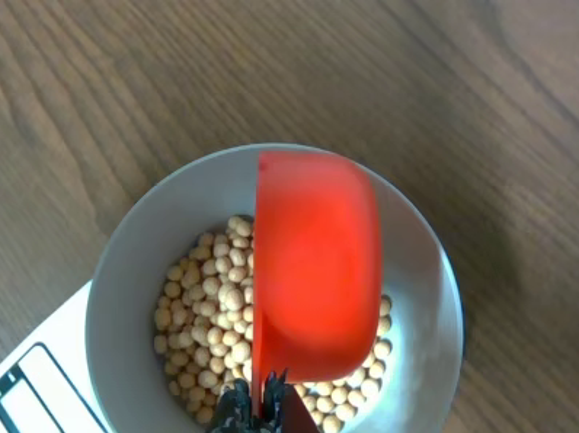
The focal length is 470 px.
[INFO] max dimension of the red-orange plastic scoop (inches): 2.1
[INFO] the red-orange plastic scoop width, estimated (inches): 1.2
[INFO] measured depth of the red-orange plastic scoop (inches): 4.3
